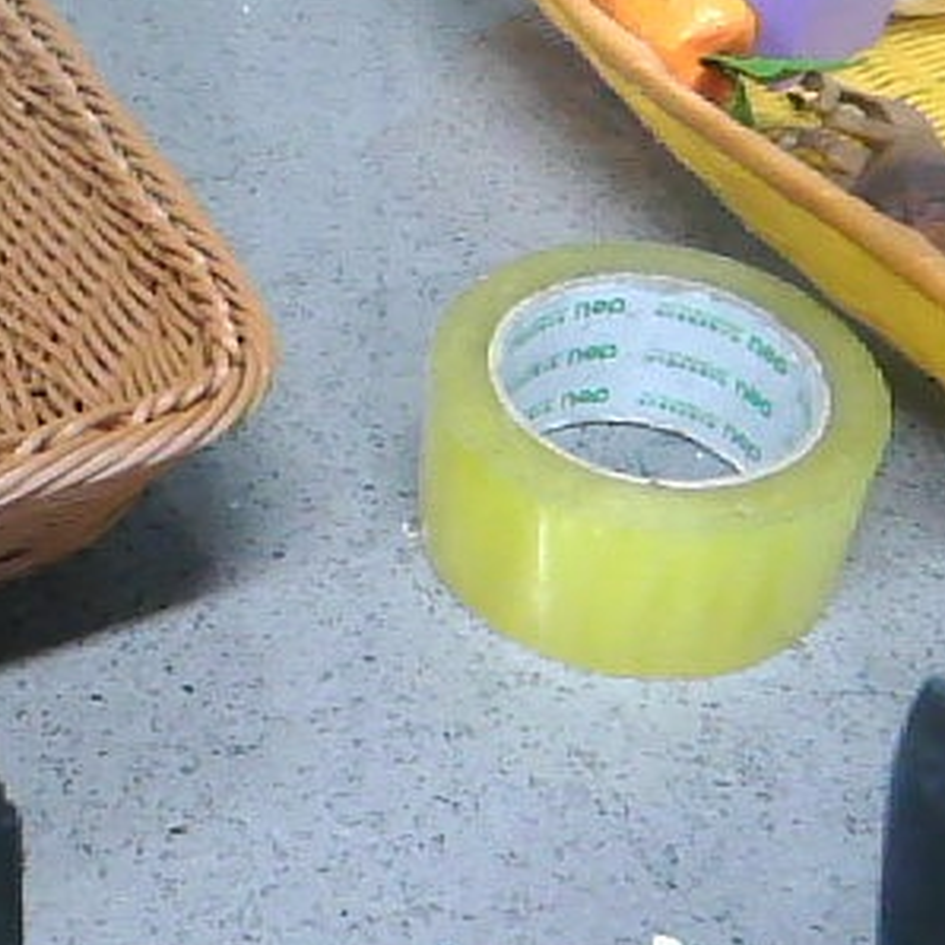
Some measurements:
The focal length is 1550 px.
The camera depth at the tape near (626, 572) is 337 millimeters.
For the tape near (626, 572), the width is 100 millimeters.
